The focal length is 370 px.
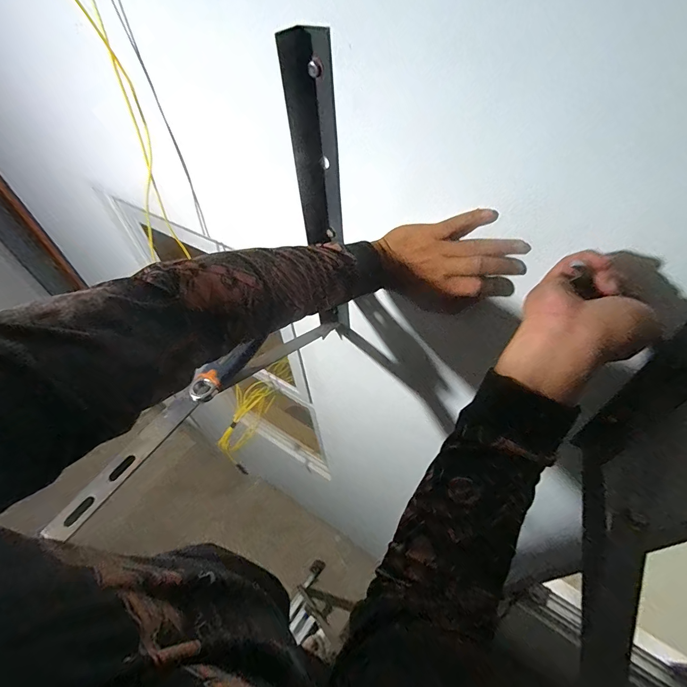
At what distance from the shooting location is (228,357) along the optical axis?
1.373 ft

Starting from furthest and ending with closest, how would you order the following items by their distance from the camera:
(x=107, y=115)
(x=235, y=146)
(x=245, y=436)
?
(x=245, y=436) > (x=235, y=146) > (x=107, y=115)

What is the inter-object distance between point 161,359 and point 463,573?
282 mm

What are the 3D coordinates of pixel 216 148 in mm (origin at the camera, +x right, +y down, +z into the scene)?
(-243, -372, 706)

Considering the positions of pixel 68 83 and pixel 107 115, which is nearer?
pixel 68 83

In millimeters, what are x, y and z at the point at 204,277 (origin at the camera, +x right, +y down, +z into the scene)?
(-114, -54, 305)

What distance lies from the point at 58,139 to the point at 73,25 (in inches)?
4.96

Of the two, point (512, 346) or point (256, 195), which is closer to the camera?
point (512, 346)

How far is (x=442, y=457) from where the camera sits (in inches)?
12.93

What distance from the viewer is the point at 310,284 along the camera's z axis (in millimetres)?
388

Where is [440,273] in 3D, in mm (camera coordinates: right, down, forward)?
(110, -80, 422)

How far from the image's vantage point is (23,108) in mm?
407

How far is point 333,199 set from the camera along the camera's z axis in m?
0.500

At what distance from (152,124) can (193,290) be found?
18.44 inches

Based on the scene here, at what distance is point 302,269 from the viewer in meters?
0.384

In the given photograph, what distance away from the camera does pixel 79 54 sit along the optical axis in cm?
42.6

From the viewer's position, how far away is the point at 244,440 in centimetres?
125.6

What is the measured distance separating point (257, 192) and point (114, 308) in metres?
0.620

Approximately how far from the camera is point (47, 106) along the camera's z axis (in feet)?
1.394

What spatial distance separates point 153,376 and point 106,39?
1.594 ft

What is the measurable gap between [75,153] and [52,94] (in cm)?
8.6

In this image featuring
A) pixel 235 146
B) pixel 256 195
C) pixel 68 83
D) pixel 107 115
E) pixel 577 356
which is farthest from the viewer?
pixel 256 195

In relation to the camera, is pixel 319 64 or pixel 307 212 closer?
pixel 319 64
